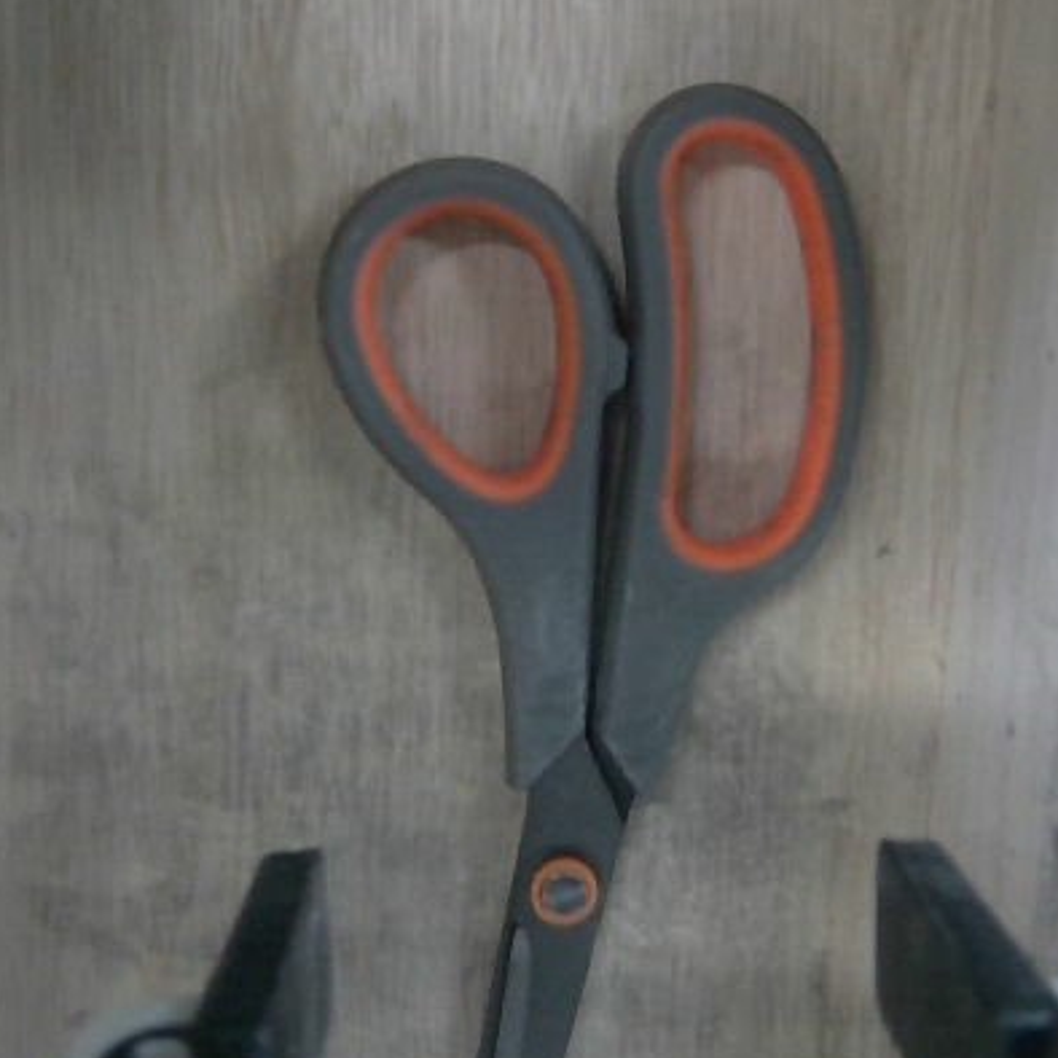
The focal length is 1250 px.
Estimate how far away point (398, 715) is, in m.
0.192
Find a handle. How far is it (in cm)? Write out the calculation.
Position in the image: (675, 586)
Edge pixels: (628, 437), (851, 447)
Size in the image = √((851 - 628)² + (447 - 437)²) = 223 px
Actual size ≈ 3.4 cm
Depth = focal length · actual size / size in the image = 1250 · 3.4 / 223 = 19.1 cm
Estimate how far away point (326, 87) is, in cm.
17.6
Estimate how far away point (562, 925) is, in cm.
19.3
